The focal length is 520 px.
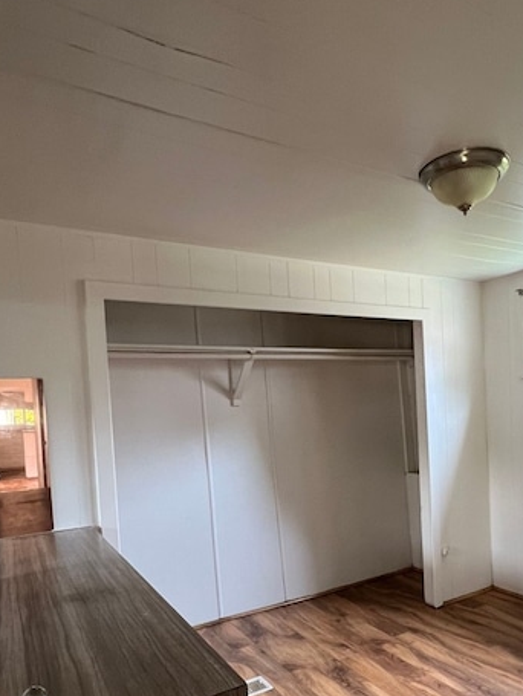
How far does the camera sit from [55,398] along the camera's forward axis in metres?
2.42

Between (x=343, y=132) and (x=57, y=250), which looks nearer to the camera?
(x=343, y=132)

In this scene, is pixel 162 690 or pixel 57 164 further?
pixel 57 164

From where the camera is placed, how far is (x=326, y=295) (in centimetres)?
320

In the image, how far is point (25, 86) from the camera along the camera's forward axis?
152cm

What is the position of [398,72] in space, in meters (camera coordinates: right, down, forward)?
(0.36, -0.67, 1.41)

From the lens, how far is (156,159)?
190 centimetres

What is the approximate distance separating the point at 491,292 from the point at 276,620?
2.80 metres

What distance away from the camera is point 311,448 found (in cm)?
389

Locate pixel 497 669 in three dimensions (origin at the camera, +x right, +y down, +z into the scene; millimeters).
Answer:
(1278, 1743, 2452)

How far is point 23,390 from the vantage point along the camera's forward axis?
2372 mm

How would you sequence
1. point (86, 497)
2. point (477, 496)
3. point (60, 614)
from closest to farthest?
point (60, 614)
point (86, 497)
point (477, 496)

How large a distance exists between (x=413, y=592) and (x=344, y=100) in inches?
135

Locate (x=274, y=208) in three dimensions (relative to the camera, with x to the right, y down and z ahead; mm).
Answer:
(76, -551, 2335)

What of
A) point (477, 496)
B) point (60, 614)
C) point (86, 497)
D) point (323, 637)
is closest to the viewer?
point (60, 614)

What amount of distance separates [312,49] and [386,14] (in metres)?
0.19

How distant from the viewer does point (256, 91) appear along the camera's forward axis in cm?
150

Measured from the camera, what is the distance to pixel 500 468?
11.8ft

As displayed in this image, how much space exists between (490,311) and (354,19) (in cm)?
296

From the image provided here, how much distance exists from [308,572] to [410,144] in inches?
122

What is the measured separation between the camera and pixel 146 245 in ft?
9.01

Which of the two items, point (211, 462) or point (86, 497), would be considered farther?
point (211, 462)

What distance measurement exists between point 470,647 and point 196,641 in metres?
2.55
